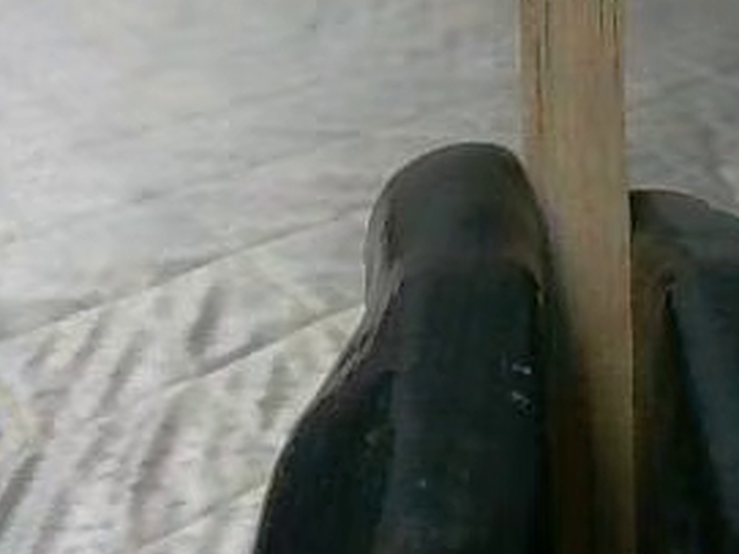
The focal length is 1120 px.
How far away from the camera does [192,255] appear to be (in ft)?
2.630

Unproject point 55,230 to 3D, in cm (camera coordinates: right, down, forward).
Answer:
(-22.0, -3.5, 82.1)

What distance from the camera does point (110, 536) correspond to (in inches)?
23.65

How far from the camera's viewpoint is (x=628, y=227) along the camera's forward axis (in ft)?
0.276

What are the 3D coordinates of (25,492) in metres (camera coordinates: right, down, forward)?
(-0.178, 0.111, 0.624)

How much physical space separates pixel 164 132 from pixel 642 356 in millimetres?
892

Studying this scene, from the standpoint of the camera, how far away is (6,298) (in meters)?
0.756

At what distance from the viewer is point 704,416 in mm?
65

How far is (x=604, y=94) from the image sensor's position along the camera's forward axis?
8.6 centimetres

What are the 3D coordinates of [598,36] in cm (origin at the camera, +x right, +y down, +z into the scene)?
(1.8, -1.9, 8.6)

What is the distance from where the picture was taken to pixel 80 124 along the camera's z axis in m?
0.944

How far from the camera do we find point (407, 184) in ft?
0.294

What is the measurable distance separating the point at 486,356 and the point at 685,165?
920 mm

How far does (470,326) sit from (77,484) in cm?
59.3

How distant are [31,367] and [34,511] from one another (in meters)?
0.117

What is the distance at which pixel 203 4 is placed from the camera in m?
1.162

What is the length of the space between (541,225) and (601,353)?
11 millimetres
